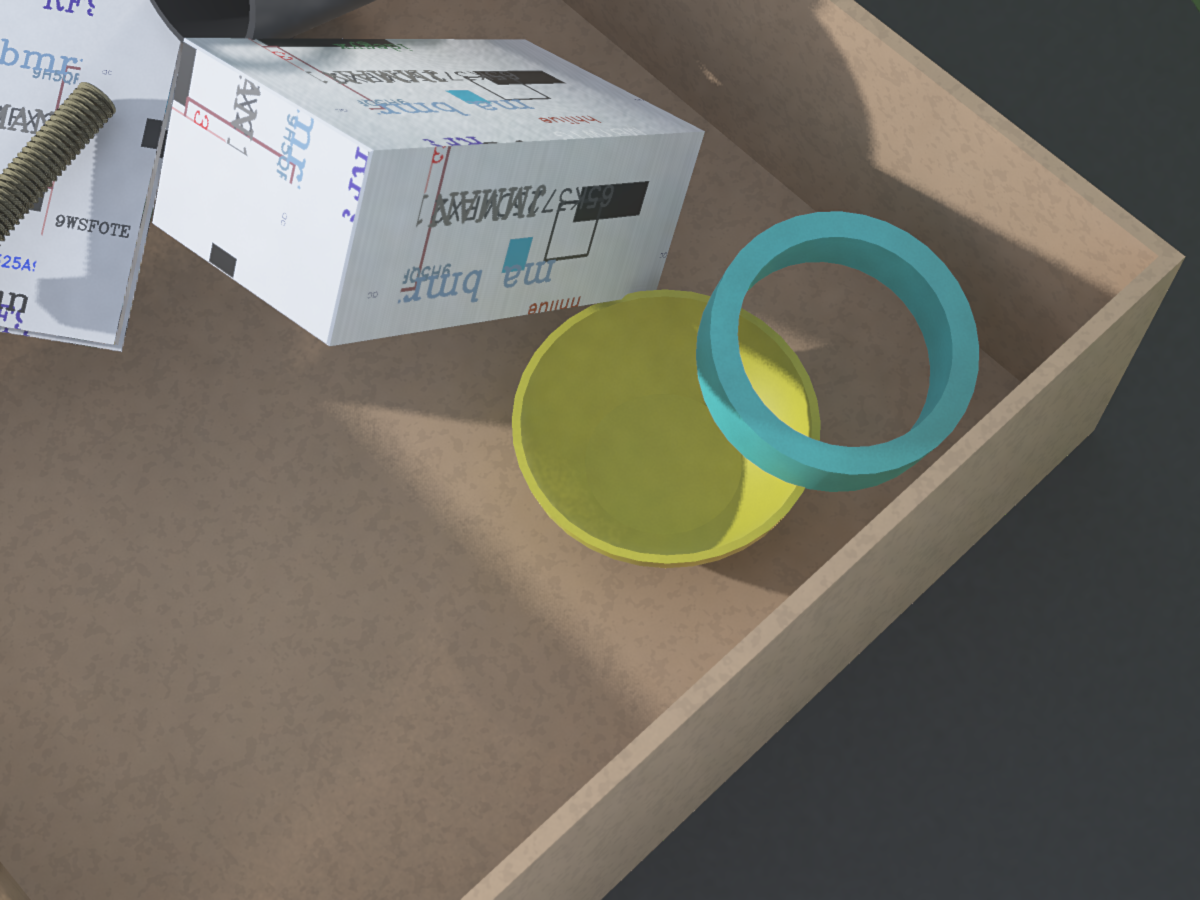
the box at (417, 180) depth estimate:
55cm
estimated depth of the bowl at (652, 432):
67cm
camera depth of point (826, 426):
68cm
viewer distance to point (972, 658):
64cm
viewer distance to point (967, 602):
65cm
